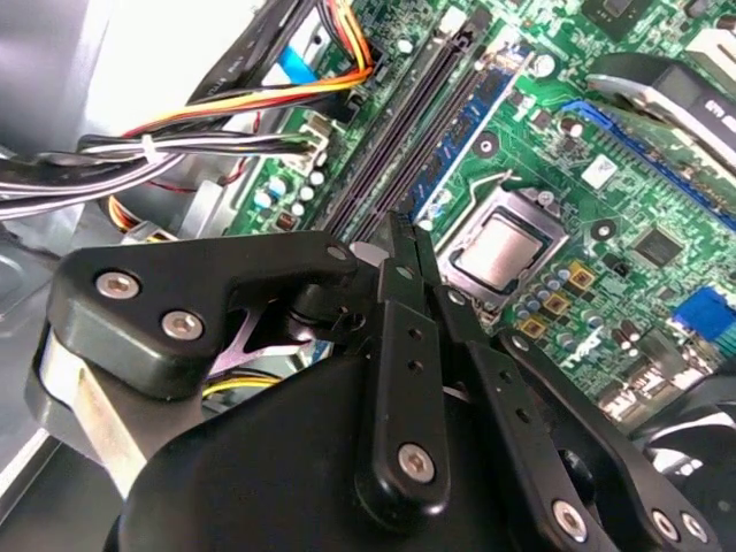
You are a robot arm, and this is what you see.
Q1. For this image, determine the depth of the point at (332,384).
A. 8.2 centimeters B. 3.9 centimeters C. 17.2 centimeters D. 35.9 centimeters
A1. A

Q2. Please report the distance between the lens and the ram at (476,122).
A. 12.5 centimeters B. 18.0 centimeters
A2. B

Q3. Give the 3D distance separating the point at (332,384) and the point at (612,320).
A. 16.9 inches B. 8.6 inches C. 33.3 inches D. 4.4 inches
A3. B

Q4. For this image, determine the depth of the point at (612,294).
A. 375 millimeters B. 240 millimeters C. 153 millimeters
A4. B

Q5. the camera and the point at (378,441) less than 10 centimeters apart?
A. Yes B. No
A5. A

